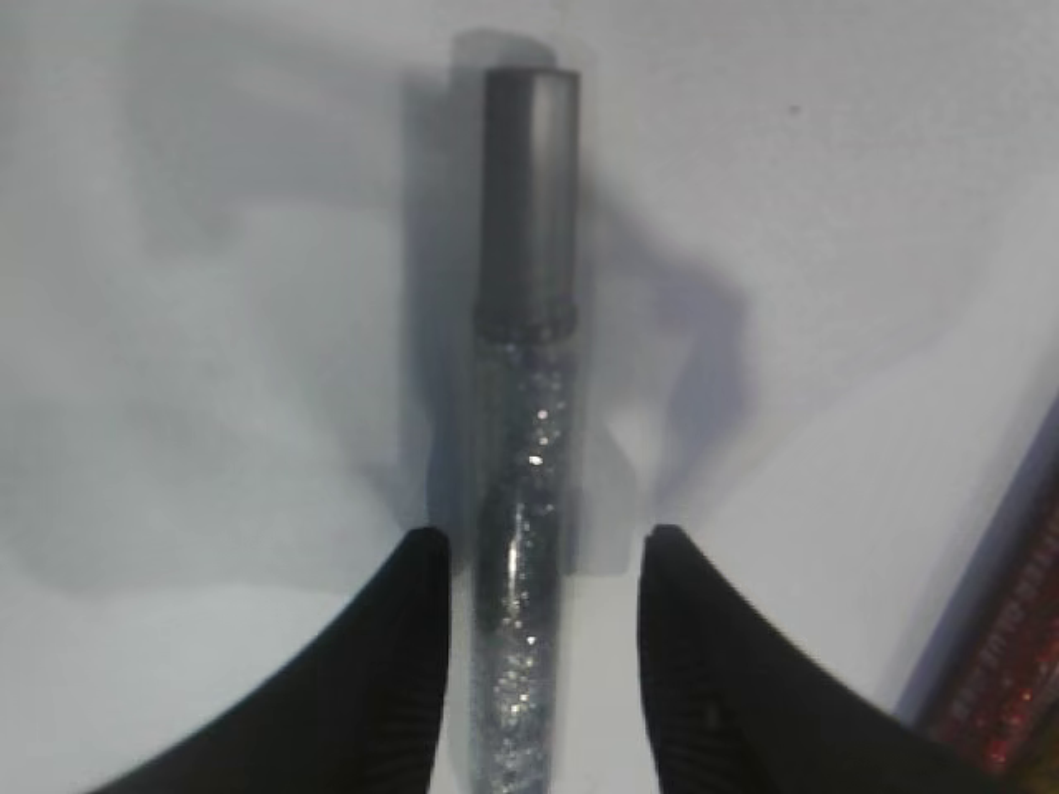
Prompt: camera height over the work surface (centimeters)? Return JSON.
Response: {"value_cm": 10.8}

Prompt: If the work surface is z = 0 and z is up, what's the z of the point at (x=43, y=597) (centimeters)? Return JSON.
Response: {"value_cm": 0.0}

